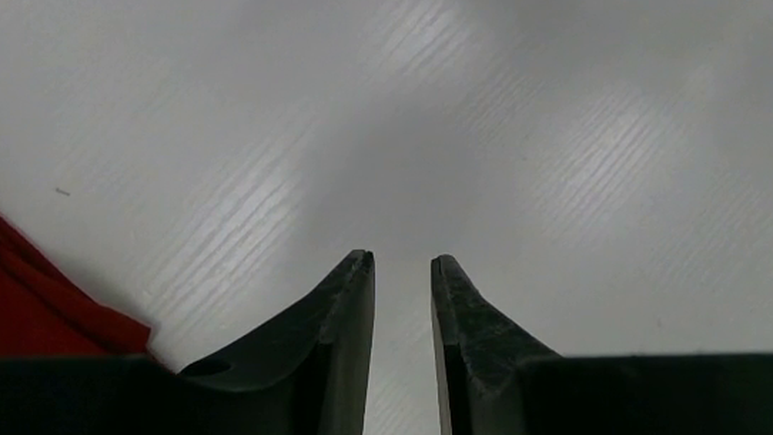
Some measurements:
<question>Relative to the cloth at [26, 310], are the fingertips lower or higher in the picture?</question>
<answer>higher</answer>
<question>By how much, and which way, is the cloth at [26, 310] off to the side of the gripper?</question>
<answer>155 millimeters left</answer>
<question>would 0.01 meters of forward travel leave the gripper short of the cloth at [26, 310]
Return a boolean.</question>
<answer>true</answer>
